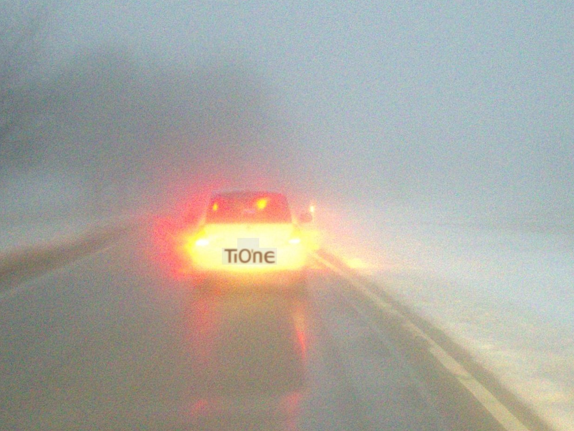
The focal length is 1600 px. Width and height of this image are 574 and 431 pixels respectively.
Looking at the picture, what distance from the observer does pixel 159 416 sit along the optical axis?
10.2 metres

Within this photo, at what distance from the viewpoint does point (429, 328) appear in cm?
1614

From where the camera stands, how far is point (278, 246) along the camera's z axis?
2091cm

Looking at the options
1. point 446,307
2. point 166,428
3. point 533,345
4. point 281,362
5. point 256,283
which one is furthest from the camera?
point 256,283

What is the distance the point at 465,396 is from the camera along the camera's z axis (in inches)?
440

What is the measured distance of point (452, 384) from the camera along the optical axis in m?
11.8

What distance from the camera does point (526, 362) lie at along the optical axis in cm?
1300

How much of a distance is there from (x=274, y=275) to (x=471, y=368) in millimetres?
8368

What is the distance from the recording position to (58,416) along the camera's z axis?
409 inches

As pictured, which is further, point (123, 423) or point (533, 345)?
point (533, 345)

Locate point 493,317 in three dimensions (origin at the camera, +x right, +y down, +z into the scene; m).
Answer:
(2.22, 1.09, 17.18)

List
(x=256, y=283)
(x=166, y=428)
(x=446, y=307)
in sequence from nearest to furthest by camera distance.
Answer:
(x=166, y=428) → (x=446, y=307) → (x=256, y=283)

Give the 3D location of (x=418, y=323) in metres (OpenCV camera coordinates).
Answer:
(1.38, 1.12, 16.77)

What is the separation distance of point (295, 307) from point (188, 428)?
1109cm

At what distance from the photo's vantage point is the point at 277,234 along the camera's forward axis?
20.9 meters

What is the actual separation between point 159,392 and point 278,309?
977cm

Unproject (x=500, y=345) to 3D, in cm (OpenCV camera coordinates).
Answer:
(189, 114, 1413)

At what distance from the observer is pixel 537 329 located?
1669cm

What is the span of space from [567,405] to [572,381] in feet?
4.28

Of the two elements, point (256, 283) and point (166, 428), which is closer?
point (166, 428)

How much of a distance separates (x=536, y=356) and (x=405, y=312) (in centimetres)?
478

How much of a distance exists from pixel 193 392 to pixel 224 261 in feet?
30.8
